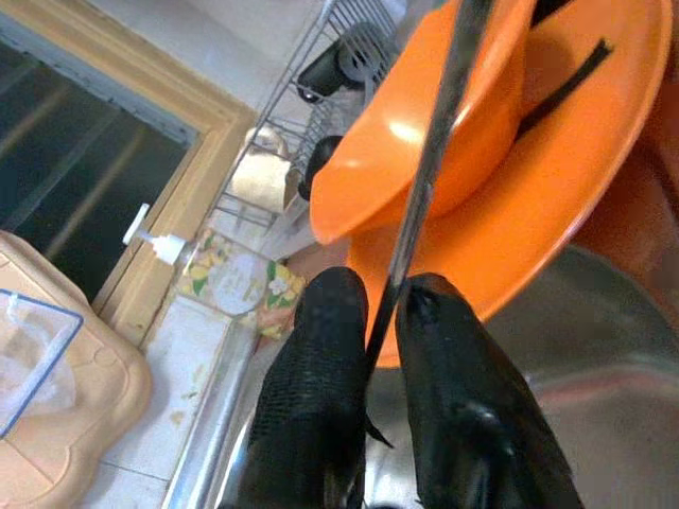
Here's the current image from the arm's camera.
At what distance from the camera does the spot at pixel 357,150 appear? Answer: It's 33.8 centimetres away.
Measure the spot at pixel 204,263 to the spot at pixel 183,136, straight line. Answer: Looks like 38.7 centimetres.
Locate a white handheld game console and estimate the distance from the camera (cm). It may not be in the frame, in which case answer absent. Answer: absent
